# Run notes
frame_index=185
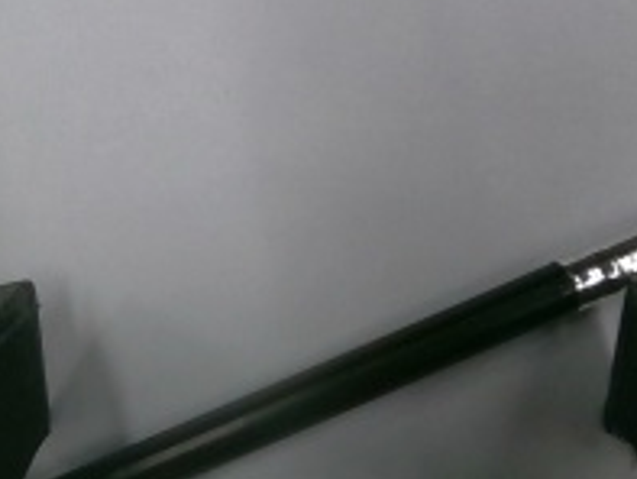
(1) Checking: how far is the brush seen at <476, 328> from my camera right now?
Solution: approximately 101 millimetres
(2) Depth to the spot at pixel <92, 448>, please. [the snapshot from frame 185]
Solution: approximately 96 millimetres
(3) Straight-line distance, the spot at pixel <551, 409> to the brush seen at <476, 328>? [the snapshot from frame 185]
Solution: approximately 17 millimetres
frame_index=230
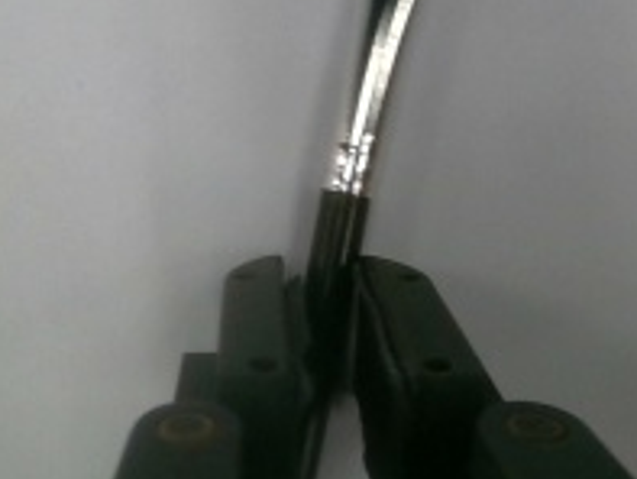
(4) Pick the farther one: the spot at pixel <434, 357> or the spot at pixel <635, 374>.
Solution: the spot at pixel <635, 374>
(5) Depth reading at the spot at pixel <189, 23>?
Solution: approximately 119 millimetres
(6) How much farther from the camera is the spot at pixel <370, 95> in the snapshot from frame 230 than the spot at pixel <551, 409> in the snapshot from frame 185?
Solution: 20 millimetres
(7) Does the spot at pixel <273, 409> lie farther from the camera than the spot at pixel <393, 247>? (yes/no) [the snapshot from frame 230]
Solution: no
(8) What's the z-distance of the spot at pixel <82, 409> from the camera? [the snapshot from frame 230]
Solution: approximately 119 millimetres
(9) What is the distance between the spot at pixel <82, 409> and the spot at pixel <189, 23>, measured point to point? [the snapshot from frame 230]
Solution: approximately 69 millimetres
